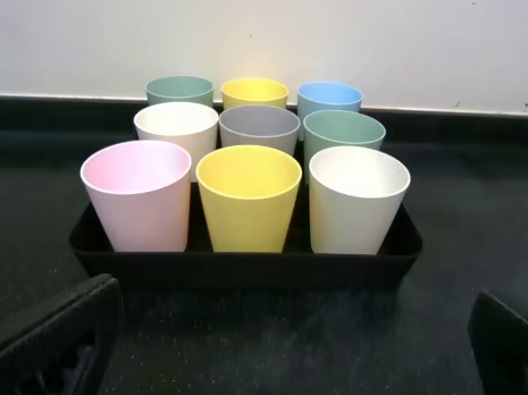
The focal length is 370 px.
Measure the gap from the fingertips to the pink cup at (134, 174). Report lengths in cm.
23.0
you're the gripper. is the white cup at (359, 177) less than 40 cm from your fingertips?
Yes
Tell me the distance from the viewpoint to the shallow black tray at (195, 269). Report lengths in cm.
26.7
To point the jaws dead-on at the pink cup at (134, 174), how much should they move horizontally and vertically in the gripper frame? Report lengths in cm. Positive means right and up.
(-12.5, -4.3)
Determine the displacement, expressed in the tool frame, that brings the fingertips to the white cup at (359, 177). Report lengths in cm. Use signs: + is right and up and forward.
(5.4, -5.1, 21.0)
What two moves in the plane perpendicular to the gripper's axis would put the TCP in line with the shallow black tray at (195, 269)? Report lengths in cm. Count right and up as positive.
(-6.8, -9.5)
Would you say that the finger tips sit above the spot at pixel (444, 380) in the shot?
Yes
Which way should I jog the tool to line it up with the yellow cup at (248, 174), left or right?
left
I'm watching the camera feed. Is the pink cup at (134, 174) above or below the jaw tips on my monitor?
Above
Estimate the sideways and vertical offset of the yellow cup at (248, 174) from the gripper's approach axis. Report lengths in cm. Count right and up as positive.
(-3.6, -4.5)
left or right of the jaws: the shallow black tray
left
